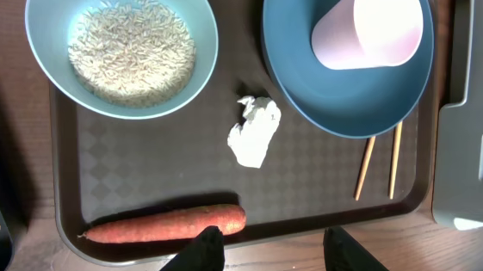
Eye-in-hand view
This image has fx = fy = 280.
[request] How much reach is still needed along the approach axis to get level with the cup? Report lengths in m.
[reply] 0.168
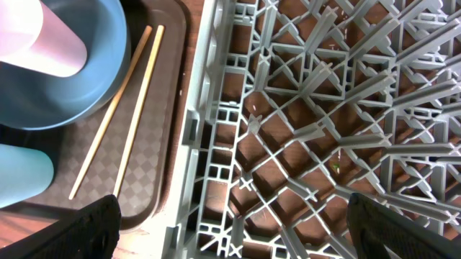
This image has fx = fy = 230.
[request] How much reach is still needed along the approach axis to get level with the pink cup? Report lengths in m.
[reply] 0.171
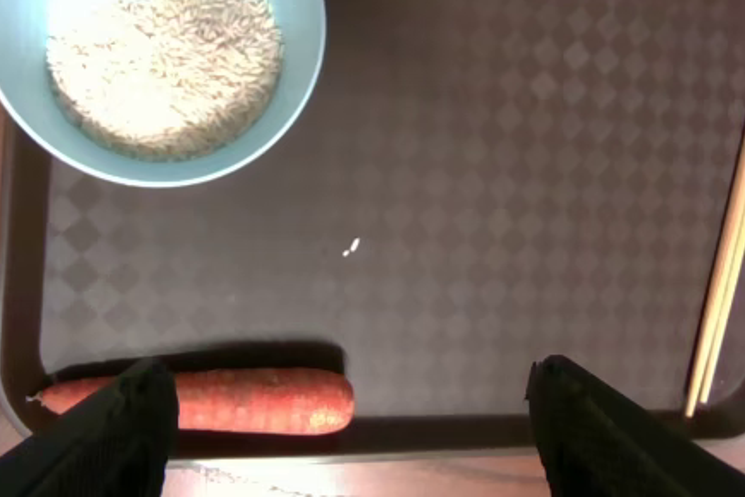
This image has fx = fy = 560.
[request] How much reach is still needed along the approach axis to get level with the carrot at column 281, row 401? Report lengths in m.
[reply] 0.101
